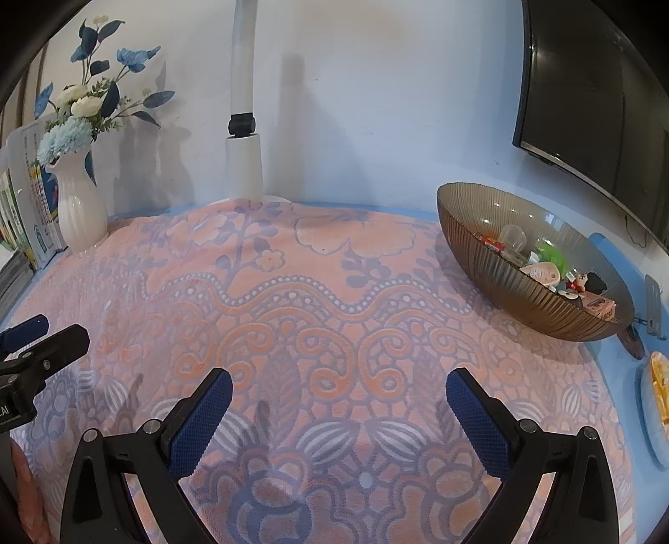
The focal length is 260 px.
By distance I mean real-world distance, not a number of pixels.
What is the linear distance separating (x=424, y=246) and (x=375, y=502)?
261 millimetres

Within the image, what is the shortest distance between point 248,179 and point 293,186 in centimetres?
10.2

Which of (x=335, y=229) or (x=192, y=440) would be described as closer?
(x=192, y=440)

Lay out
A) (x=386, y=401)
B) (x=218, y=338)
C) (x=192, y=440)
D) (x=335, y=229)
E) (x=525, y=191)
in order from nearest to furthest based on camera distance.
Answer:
(x=192, y=440) < (x=386, y=401) < (x=218, y=338) < (x=335, y=229) < (x=525, y=191)

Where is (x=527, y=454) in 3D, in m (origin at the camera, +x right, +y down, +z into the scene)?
(0.053, 0.044, 0.047)

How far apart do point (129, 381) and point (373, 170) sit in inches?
15.81

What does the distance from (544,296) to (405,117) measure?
1.036ft

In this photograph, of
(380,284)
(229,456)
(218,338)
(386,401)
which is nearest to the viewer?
(229,456)

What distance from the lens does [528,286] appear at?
0.140 m

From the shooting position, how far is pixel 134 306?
191 millimetres

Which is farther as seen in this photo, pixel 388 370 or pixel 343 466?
pixel 388 370

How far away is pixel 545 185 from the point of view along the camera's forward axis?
0.333 metres

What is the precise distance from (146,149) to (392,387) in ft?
1.738

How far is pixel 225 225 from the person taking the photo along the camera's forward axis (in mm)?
273

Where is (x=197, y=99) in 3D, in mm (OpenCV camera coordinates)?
(-222, -313, 273)

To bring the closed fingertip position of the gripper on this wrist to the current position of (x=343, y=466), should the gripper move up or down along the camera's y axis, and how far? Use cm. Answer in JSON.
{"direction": "down", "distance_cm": 5.4}

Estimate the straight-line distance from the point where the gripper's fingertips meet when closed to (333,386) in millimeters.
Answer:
33

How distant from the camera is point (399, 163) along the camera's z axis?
1.155ft

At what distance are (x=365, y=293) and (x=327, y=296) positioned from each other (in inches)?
1.31

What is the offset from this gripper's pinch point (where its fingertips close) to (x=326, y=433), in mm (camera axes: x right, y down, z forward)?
(-7, 41, 2)

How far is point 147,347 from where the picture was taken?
161 millimetres

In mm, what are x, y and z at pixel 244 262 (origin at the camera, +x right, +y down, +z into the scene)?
(-92, -34, 244)

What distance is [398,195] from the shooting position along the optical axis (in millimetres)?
388

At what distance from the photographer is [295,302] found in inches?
8.26

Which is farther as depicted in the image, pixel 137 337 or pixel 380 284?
pixel 380 284

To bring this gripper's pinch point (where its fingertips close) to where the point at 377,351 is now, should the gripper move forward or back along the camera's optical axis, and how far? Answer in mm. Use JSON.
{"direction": "forward", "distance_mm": 48}

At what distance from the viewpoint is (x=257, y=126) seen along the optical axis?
316 millimetres
